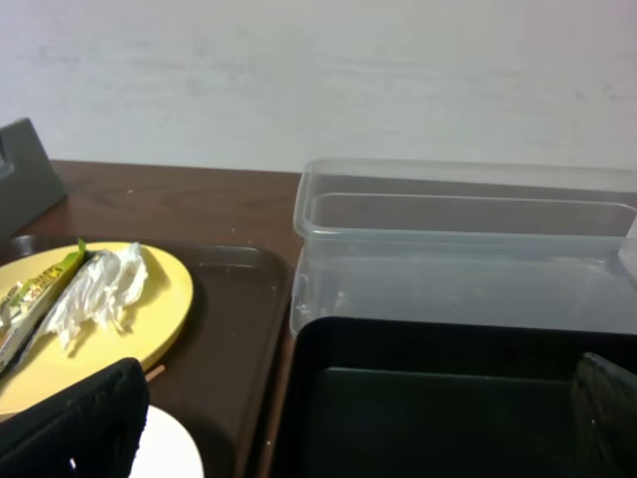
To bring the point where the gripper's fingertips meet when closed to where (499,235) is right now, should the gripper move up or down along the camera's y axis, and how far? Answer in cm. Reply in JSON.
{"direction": "up", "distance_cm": 3.7}

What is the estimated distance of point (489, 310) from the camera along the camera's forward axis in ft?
1.063

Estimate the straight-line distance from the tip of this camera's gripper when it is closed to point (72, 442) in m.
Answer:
0.052

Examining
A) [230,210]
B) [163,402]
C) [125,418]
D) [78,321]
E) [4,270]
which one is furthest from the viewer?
[230,210]

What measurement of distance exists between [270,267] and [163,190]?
0.766 ft

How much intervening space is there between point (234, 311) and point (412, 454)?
18.1 centimetres

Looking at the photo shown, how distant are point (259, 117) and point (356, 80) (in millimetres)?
140

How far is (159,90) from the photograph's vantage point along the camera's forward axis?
587mm

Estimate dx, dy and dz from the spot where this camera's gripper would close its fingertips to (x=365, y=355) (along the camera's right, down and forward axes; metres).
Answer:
(0.027, 0.049, 0.213)

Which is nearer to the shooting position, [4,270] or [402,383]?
[402,383]

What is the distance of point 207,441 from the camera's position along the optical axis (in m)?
0.265

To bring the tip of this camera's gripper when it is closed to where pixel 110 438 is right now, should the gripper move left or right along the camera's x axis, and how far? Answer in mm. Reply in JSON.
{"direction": "left", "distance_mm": 48}

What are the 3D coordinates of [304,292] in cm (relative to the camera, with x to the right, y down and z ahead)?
(-1.1, 4.6, 37.2)

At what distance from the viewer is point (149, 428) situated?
22.8cm

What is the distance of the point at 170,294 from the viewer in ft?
1.212

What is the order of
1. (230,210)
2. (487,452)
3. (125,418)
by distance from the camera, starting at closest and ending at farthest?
(125,418), (487,452), (230,210)

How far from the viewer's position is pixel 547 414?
274mm

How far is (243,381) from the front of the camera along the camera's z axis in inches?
11.96

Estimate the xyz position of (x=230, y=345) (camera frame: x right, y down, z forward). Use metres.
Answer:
(-0.066, 0.081, 0.333)

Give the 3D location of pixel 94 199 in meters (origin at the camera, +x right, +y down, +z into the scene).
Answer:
(-0.272, -0.048, 0.546)

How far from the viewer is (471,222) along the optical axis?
1.316ft

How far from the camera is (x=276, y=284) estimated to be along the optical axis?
39.8 cm

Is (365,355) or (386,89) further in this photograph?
(386,89)

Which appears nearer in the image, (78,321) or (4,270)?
(78,321)

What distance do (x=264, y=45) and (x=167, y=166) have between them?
0.222 m

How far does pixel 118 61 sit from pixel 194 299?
0.374 meters

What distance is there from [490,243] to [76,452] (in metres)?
0.252
